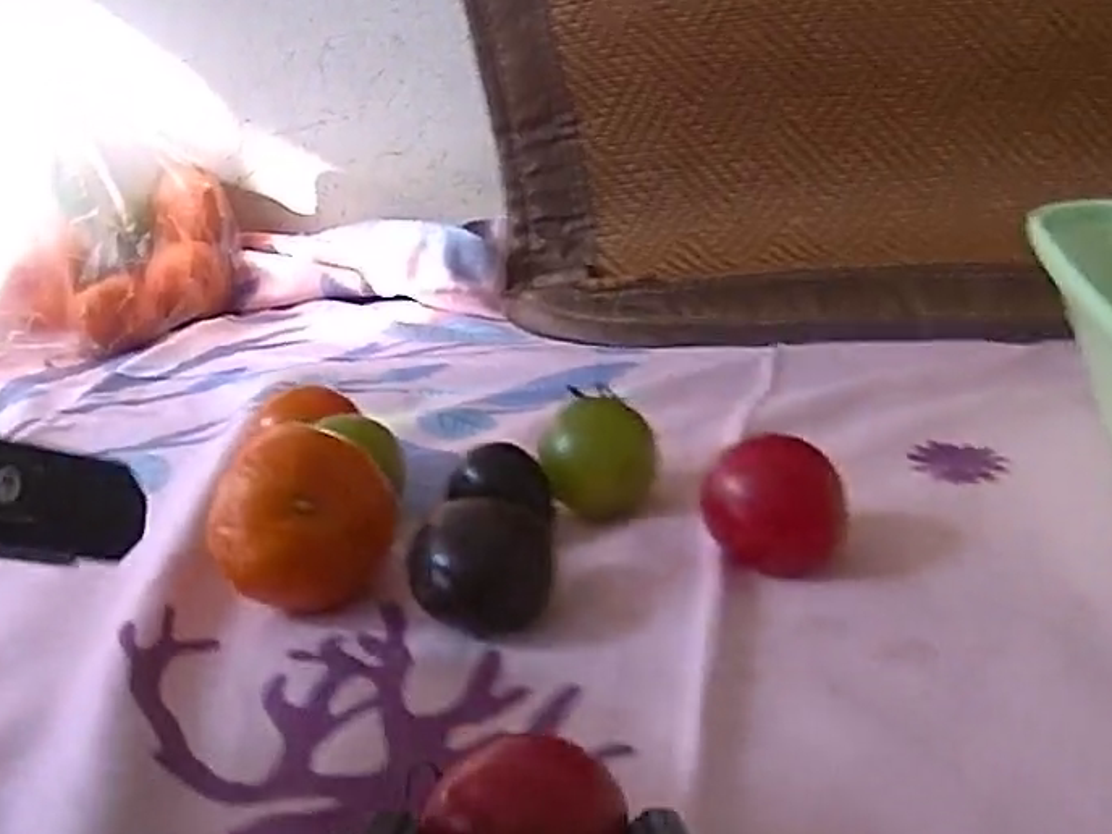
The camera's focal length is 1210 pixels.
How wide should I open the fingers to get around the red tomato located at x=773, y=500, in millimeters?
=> approx. 30 millimeters
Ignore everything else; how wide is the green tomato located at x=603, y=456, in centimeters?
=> approx. 2.8 centimeters
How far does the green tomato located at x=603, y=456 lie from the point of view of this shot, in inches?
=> approx. 10.8 inches
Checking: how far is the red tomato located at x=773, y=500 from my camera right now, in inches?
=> approx. 9.6 inches
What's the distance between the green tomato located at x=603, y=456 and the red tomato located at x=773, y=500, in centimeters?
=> approx. 4.7 centimeters
